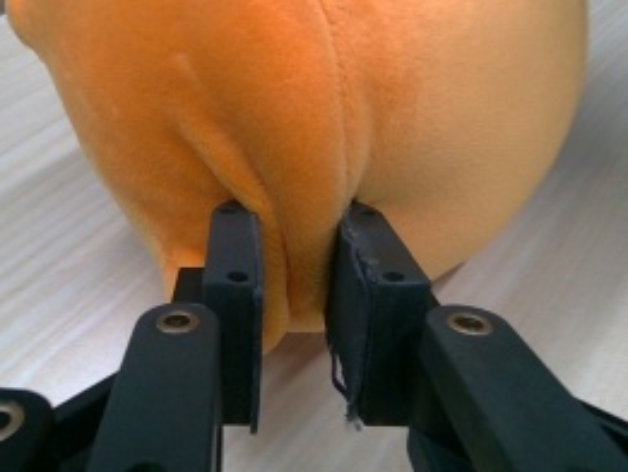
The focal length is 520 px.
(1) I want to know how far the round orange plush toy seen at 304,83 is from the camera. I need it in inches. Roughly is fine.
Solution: 4 inches
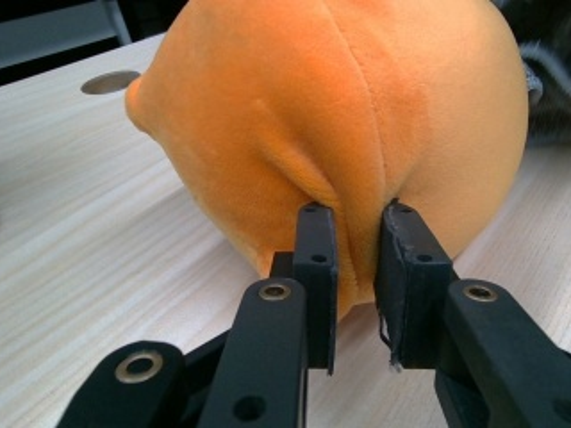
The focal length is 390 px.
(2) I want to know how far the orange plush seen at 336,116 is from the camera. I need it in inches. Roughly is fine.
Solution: 4 inches
